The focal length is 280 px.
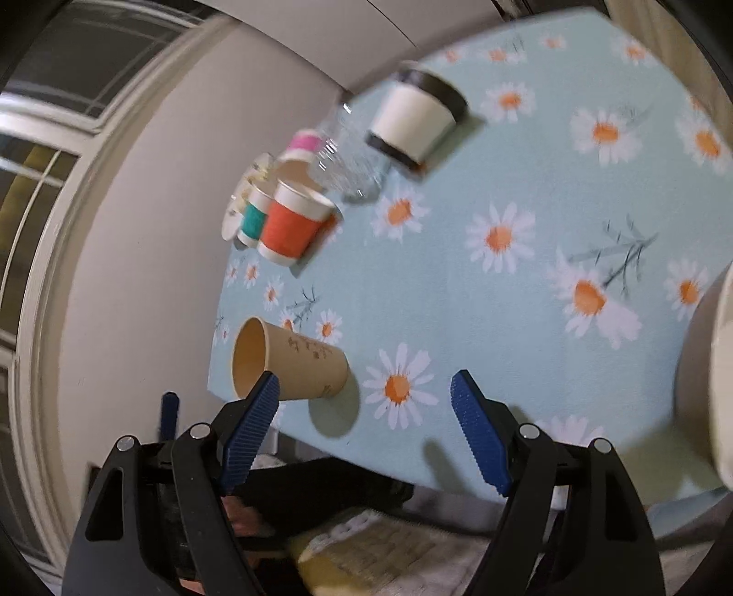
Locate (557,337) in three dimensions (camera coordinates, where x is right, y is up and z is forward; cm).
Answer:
(11.5, -1.9, 13.6)

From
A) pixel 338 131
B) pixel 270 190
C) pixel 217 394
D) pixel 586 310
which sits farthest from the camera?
pixel 217 394

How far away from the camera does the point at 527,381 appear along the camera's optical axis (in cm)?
14.3

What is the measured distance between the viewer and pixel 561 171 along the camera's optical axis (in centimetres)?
14.8

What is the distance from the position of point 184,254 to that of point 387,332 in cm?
76.6

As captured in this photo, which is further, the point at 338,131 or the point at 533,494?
the point at 338,131

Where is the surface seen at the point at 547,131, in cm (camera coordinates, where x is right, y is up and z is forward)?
(14.8, 13.9, 15.7)

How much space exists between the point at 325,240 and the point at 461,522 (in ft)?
1.930

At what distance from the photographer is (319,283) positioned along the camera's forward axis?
310mm

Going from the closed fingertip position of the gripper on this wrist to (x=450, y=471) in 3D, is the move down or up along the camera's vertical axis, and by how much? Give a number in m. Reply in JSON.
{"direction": "down", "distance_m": 0.075}

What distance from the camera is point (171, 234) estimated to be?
0.687 m

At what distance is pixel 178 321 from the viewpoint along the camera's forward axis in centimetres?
69.4

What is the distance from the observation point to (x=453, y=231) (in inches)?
8.10

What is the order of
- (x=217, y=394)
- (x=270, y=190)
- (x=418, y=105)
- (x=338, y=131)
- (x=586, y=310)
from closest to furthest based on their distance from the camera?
(x=586, y=310) < (x=418, y=105) < (x=338, y=131) < (x=270, y=190) < (x=217, y=394)

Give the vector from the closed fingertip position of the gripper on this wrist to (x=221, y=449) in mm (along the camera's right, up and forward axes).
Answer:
(-43, -6, -62)

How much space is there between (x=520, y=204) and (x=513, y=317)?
83 millimetres

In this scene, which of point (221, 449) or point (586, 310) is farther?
point (586, 310)

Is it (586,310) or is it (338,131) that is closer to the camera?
(586,310)

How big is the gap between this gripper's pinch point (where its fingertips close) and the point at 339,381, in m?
0.117

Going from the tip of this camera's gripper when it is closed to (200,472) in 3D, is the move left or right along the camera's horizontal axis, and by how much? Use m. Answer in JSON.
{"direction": "left", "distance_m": 0.044}

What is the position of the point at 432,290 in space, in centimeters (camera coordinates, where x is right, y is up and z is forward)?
(5.3, 1.1, 20.7)

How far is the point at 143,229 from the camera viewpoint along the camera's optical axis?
24.28 inches

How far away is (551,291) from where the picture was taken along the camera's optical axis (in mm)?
144

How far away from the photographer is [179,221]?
705mm

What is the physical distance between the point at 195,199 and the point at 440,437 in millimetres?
931

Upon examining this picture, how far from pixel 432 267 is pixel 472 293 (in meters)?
0.041

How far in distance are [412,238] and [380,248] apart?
0.118 feet
